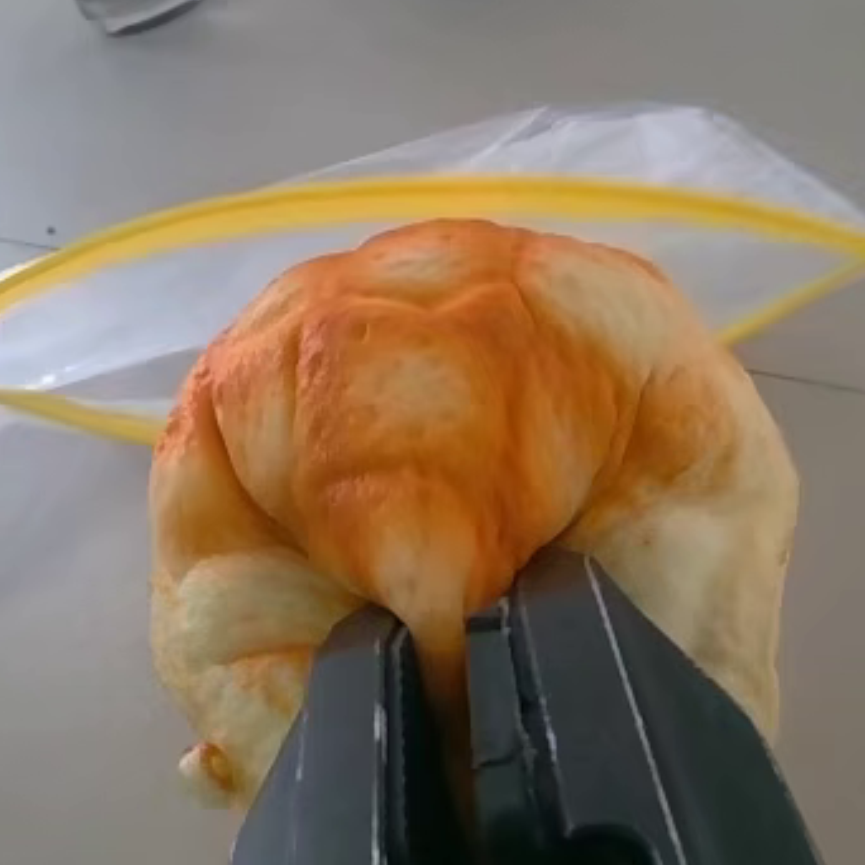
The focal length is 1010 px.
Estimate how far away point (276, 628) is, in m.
0.098
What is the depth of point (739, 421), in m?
0.102
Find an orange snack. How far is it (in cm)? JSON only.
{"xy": [453, 461], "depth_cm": 8.8}
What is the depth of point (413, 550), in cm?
8.6
